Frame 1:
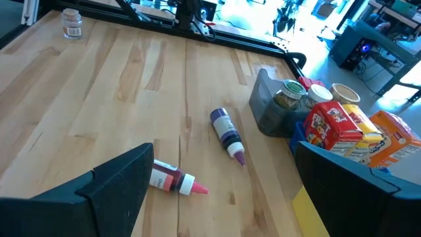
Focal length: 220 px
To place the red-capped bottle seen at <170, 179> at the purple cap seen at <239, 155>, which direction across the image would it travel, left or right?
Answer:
right
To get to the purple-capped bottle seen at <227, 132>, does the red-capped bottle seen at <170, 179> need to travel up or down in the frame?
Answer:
up
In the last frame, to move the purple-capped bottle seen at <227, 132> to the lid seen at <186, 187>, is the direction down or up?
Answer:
down
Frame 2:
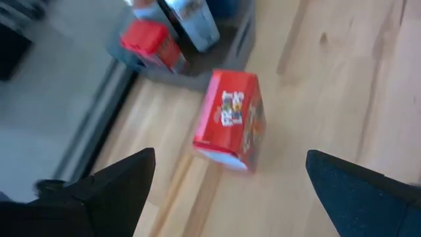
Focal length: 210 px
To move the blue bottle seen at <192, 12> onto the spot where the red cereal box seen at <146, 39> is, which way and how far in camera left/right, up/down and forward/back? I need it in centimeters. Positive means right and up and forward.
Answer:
(-5.9, -3.2, +0.4)
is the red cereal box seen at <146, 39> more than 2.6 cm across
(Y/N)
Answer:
Y.
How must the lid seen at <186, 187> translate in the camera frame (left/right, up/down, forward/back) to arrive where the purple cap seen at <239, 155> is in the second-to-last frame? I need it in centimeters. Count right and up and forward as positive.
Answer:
(+8.2, +3.1, +7.0)
